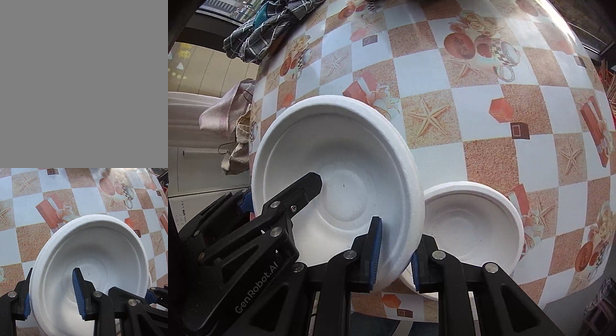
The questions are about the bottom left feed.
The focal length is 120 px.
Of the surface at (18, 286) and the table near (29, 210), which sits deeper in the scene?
the table near (29, 210)
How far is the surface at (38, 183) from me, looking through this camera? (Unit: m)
approximately 0.196 metres
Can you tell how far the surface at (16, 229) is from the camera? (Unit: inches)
approximately 7.1 inches
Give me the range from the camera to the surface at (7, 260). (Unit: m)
approximately 0.172 metres
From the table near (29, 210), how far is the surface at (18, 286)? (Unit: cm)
approximately 15.8 centimetres
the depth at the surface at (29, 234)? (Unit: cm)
approximately 18.6 centimetres
